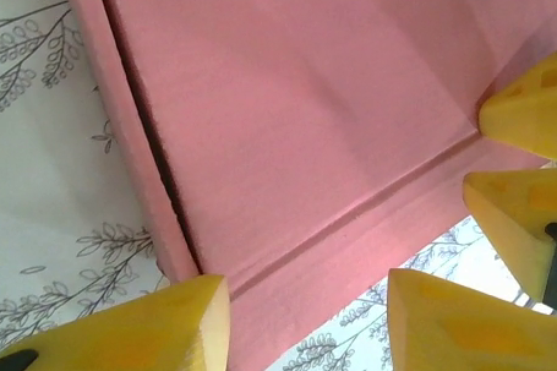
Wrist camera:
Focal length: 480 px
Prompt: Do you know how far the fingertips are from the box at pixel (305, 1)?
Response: 7.6 centimetres

